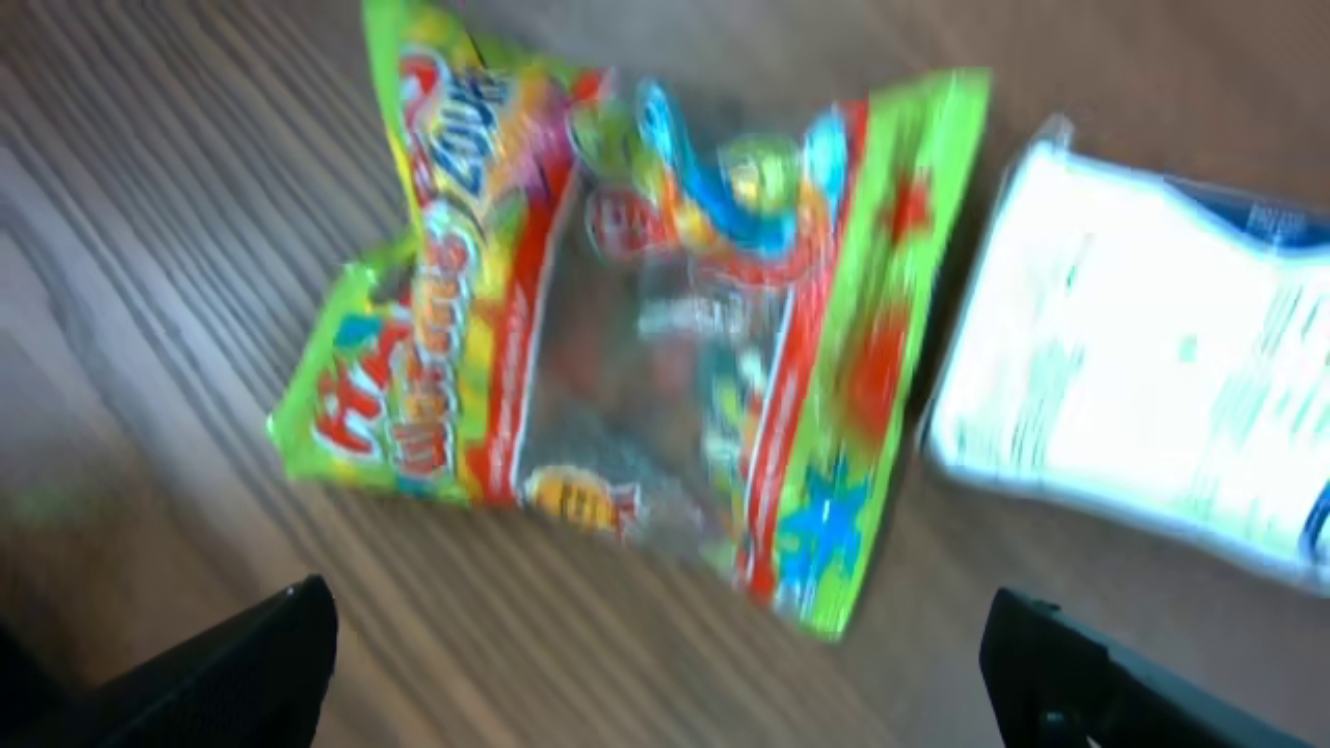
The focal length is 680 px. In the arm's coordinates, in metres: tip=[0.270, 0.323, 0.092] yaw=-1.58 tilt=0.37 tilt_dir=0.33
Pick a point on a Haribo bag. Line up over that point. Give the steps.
Haribo bag: at (620, 362)
Spot straight below the gripper: (698, 489)
Gap right in the image ~ -0.019 m
Gap up in the image ~ 0.032 m
Image right, in the arm's axes = (cos(yaw), sin(yaw)) = (cos(-1.58), sin(-1.58)) = (-0.009, -1.000)
Image up, in the arm's axes = (-sin(yaw), cos(yaw)) = (1.000, -0.009)
Move = gap right * image right + gap up * image up = -0.019 * (-0.009, -1.000) + 0.032 * (1.000, -0.009) = (0.032, 0.019) m
New position = tip + move = (0.270, 0.323) + (0.032, 0.019) = (0.302, 0.342) m
Distance to move = sqrt(0.032**2 + 0.019**2) = 0.037 m
Lined up before the move (within 0.02 m)? 0.037 >= 0.02, so no
